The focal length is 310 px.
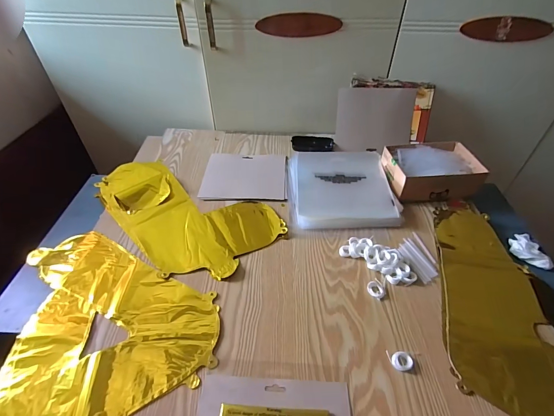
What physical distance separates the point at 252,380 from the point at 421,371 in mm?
240

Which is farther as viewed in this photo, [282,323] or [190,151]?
[190,151]

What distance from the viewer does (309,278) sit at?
1.785 ft

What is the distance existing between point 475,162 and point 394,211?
24.1cm

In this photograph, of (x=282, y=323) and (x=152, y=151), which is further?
(x=152, y=151)

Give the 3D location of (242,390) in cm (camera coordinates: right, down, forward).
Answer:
(-4.7, 24.6, 41.4)

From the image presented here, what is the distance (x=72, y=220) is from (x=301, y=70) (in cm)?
65.3

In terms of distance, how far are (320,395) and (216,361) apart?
0.152 m

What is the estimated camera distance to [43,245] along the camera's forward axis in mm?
627

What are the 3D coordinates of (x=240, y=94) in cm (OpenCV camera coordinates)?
(-10.1, -30.9, 84.0)

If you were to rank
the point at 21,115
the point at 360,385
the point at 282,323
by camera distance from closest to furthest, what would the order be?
1. the point at 360,385
2. the point at 282,323
3. the point at 21,115

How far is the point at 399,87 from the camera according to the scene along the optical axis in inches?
30.76

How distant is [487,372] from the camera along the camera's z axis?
1.427 ft

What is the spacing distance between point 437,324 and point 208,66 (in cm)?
74.8

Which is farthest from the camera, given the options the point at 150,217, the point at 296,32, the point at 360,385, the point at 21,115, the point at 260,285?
the point at 21,115

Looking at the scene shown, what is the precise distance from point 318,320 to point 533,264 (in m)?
0.437

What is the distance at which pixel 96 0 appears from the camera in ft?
2.409

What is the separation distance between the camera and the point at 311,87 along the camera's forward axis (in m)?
0.819

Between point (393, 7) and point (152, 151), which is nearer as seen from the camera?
point (393, 7)

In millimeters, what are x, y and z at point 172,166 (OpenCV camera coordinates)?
(-267, -107, 788)

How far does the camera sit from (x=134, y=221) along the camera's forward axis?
645 millimetres

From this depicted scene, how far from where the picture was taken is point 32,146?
1052mm

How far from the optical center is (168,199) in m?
0.696
